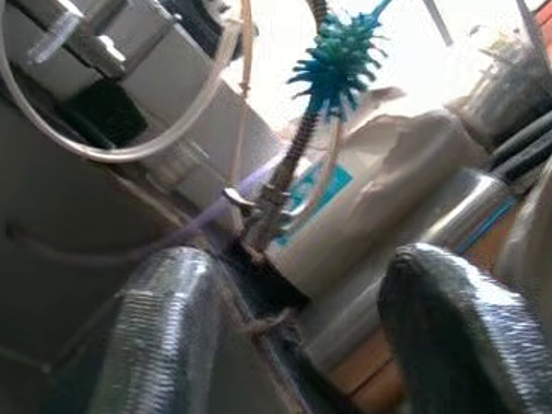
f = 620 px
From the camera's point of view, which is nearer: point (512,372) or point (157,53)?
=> point (512,372)
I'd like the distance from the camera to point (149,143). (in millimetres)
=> 563 millimetres
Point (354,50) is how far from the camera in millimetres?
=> 442 millimetres
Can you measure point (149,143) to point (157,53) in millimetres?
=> 83 millimetres
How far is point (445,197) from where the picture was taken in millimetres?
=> 554 millimetres
